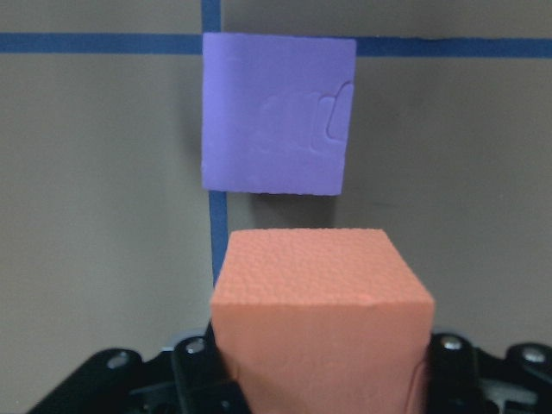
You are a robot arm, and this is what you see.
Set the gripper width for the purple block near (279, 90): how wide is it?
5.7 centimetres

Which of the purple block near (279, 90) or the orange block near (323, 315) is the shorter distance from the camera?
the orange block

